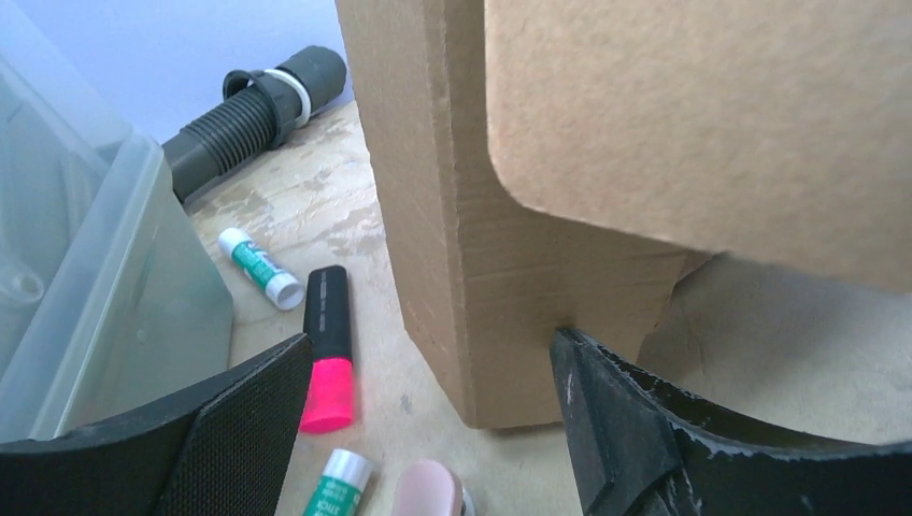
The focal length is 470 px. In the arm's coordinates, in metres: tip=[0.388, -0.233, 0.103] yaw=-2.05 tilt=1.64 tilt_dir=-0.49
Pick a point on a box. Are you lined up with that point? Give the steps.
Box: at (508, 273)
Going straight down, the gripper lands at: (450, 374)
Offset right in the image: about 0.024 m
Offset up in the image: about -0.001 m
Image right, in the arm's axes = (cos(yaw), sin(yaw)) = (cos(-2.05), sin(-2.05)) = (-0.461, -0.887)
Image up, in the arm's axes = (-sin(yaw), cos(yaw)) = (0.887, -0.461)
Move = offset right * image right + offset up * image up = 0.024 * (-0.461, -0.887) + (-0.001) * (0.887, -0.461) = (-0.012, -0.021) m
New position = tip + move = (0.388, -0.233) + (-0.012, -0.021) = (0.376, -0.254) m
Distance to move = sqrt((-0.012)^2 + (-0.021)^2) = 0.024 m
Lined up (within 0.02 m)? 0.024 >= 0.02, so no
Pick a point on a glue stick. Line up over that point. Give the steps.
Glue stick: at (280, 285)
Going straight down, the gripper lands at: (450, 374)
Offset right in the image: about -0.113 m
Offset up in the image: about 0.099 m
Image right, in the arm's axes = (cos(yaw), sin(yaw)) = (cos(-2.05), sin(-2.05)) = (-0.461, -0.887)
Image up, in the arm's axes = (-sin(yaw), cos(yaw)) = (0.887, -0.461)
Move = offset right * image right + offset up * image up = -0.113 * (-0.461, -0.887) + 0.099 * (0.887, -0.461) = (0.140, 0.055) m
New position = tip + move = (0.388, -0.233) + (0.140, 0.055) = (0.528, -0.178) m
Distance to move = sqrt(0.140^2 + 0.055^2) = 0.150 m
Already lined up (within 0.02 m)? 0.150 >= 0.02, so no
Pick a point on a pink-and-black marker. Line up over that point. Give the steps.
Pink-and-black marker: at (327, 416)
Going straight down, the gripper lands at: (450, 374)
Offset right in the image: about -0.068 m
Offset up in the image: about 0.015 m, ignoring height (the point only appears below the landing spot because of the viewpoint)
Image right, in the arm's axes = (cos(yaw), sin(yaw)) = (cos(-2.05), sin(-2.05)) = (-0.461, -0.887)
Image up, in the arm's axes = (-sin(yaw), cos(yaw)) = (0.887, -0.461)
Move = offset right * image right + offset up * image up = -0.068 * (-0.461, -0.887) + 0.015 * (0.887, -0.461) = (0.045, 0.053) m
New position = tip + move = (0.388, -0.233) + (0.045, 0.053) = (0.433, -0.180) m
Distance to move = sqrt(0.045^2 + 0.053^2) = 0.070 m
Already lined up (within 0.02 m)? 0.070 >= 0.02, so no
